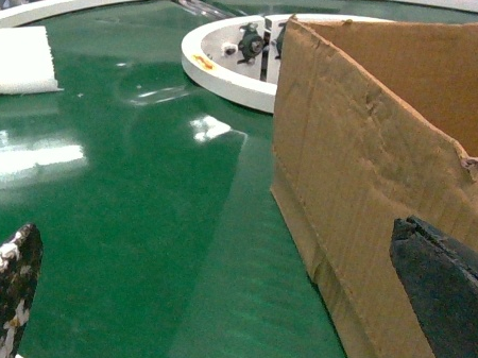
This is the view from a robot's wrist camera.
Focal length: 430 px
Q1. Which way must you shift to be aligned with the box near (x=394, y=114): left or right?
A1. Right

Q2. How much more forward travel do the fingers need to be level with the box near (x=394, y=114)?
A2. 13.2 cm

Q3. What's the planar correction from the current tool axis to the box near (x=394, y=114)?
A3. Right: 10.6 cm, down: 3.6 cm

